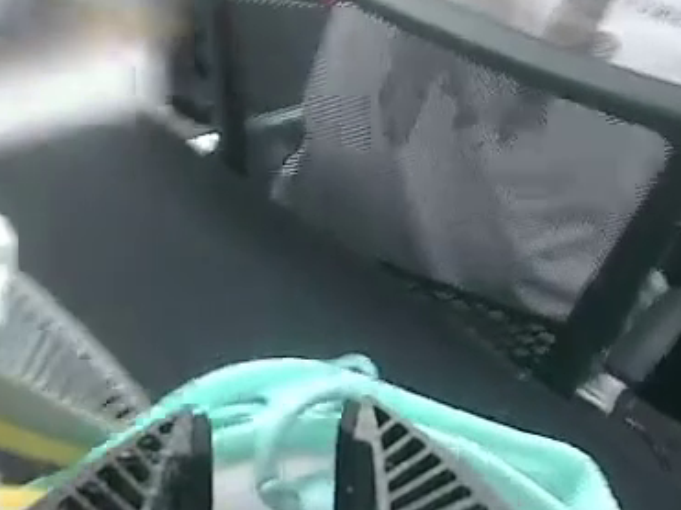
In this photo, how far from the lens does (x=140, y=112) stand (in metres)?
0.638

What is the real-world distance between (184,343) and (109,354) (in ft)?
0.138

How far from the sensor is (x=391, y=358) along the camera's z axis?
0.488 meters

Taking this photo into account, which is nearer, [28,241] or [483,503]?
[483,503]

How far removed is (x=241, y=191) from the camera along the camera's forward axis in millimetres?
587

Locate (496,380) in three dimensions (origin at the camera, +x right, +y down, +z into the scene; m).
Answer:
(0.091, 0.074, 0.496)

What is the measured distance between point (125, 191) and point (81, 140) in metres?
0.067

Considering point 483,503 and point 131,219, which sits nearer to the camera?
point 483,503

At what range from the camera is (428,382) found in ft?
1.572

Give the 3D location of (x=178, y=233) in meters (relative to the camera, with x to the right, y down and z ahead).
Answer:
(-0.104, -0.014, 0.530)

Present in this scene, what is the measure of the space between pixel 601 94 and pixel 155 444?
0.430 m

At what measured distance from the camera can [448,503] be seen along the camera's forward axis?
0.103 meters

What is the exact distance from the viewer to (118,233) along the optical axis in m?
0.514

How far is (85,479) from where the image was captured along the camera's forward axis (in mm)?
104

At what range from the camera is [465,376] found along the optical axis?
1.614 ft

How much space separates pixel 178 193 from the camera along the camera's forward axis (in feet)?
1.856

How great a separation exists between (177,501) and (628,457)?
0.409 m

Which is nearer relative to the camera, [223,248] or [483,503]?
[483,503]

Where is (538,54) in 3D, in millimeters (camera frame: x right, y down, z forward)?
(114, -116, 502)

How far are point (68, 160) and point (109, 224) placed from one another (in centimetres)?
7.5

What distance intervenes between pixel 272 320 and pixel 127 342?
8.8cm
